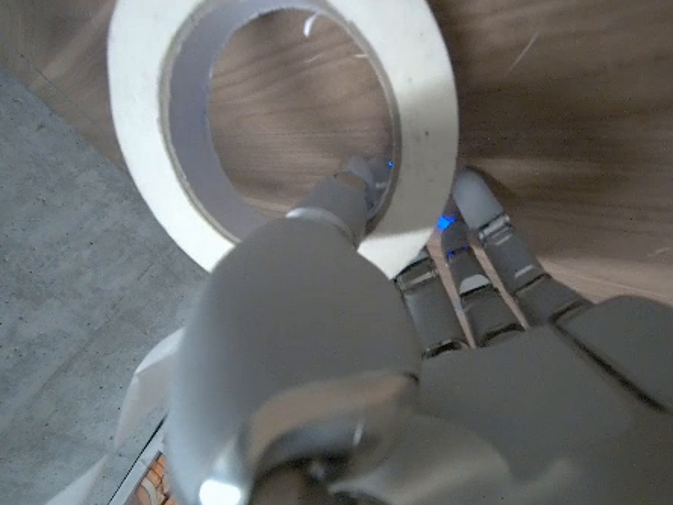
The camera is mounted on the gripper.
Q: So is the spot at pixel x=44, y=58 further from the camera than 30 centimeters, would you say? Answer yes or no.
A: Yes
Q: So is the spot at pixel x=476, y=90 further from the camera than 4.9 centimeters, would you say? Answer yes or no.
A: Yes
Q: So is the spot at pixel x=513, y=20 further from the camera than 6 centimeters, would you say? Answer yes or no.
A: Yes
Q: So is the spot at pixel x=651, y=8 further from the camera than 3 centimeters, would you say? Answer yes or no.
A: Yes
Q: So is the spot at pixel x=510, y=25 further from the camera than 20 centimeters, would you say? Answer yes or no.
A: No
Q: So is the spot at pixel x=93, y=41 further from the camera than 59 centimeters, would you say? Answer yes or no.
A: No
